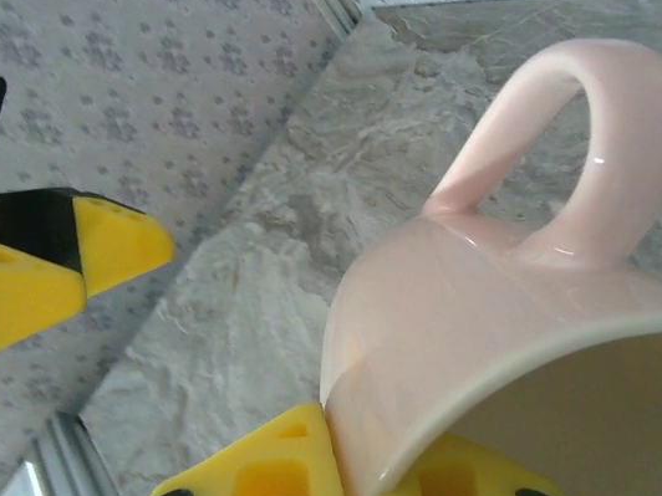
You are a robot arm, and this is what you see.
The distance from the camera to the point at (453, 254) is 9.2cm.
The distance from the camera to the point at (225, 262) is 62.2cm.
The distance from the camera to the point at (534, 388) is 11.9cm.
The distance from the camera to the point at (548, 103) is 8.8cm.
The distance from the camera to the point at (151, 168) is 66.7cm.
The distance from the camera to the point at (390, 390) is 7.3cm.
